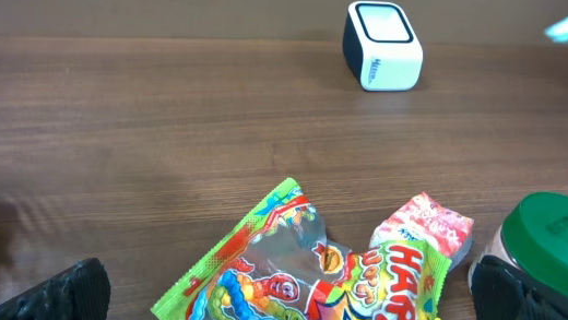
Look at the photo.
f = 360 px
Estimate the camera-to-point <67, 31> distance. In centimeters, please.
About 54.6 cm
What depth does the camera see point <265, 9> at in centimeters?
About 56.7 cm
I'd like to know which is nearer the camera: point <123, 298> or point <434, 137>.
Point <123, 298>
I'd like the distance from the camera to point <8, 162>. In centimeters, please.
About 34.0 cm
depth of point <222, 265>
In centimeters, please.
About 24.8 cm
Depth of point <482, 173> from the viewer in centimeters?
About 37.9 cm
